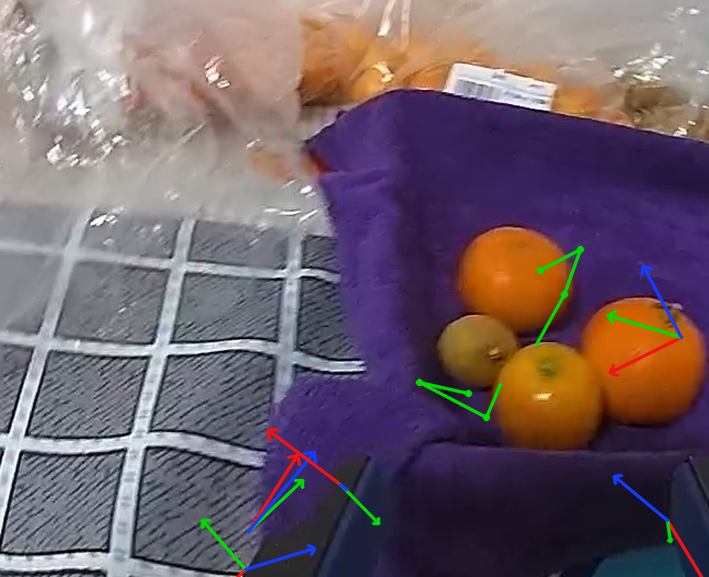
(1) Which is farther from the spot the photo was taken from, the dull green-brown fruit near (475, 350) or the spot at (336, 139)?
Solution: The spot at (336, 139).
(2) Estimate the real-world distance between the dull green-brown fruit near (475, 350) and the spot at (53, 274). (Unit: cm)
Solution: 15.2 cm.
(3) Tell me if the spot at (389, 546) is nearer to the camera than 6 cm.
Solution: Nope.
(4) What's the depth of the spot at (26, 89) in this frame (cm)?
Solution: 25.5 cm.
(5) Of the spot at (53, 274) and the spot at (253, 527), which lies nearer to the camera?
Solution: The spot at (253, 527).
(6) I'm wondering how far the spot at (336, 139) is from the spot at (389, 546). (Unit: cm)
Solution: 21.2 cm.
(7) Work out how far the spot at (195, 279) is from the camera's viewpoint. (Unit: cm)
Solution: 23.9 cm.
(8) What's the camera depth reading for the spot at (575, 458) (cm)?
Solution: 15.5 cm.
